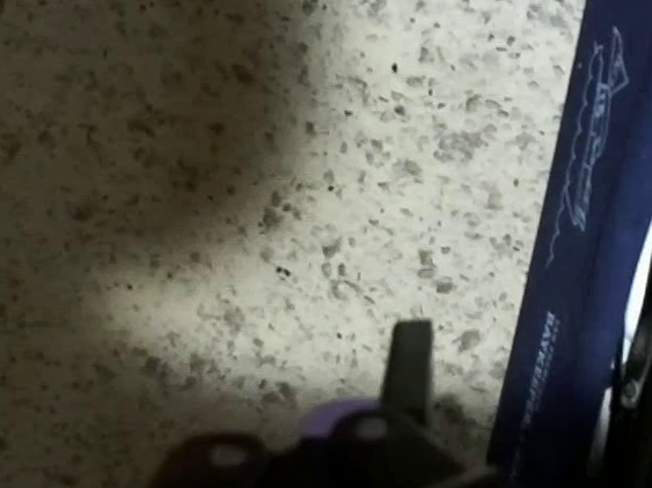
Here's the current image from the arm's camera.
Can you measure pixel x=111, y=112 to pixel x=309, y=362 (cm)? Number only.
11.5
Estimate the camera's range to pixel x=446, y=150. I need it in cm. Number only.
27.3
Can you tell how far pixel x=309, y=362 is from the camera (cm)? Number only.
29.9
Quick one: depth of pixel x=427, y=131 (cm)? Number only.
27.5
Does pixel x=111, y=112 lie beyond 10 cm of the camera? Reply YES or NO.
YES
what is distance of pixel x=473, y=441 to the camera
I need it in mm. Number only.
277
